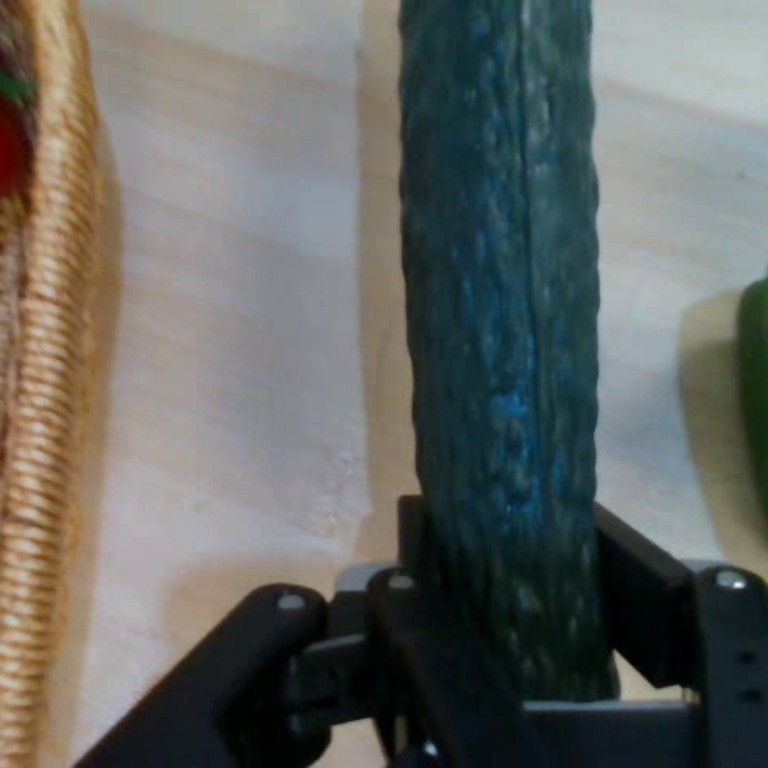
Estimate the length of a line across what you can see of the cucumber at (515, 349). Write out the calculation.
Physical span ≈ 2.9 cm
Edge pixels: (410, 353), (595, 347)
Span in pixels = √((595 − 410)² + (353 − 347)²) = 185 px
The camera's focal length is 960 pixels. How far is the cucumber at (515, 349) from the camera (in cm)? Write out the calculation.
Depth = focal length × physical span ÷ span in pixels = 960 × 2.9 ÷ 185 = 15.0 cm
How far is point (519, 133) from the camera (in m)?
0.15
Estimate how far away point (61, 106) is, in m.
0.20
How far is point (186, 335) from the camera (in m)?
0.27
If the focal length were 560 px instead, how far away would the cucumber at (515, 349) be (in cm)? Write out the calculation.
Depth = focal length × physical span ÷ span in pixels = 560 × 2.9 ÷ 185 = 8.8 cm
